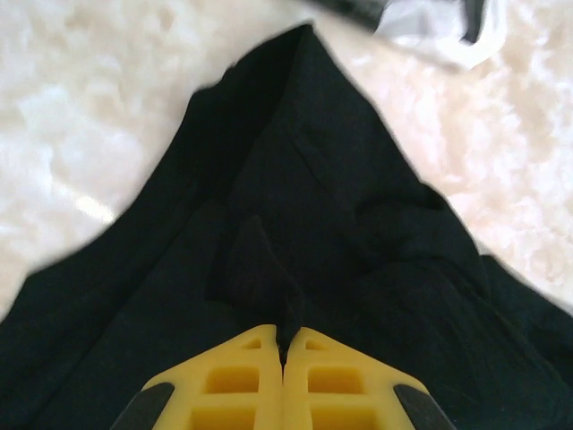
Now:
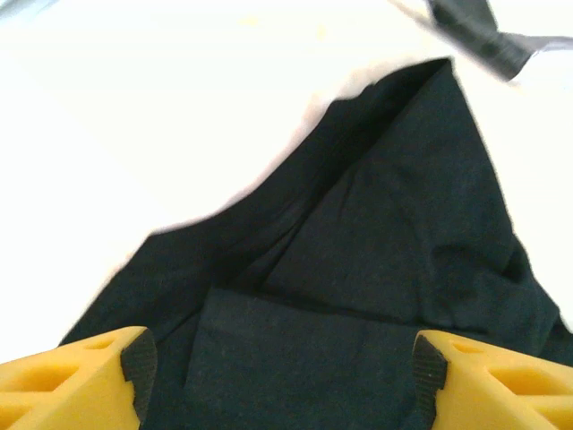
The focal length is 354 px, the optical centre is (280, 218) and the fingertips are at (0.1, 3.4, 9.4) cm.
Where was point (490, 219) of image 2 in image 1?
[393, 165]
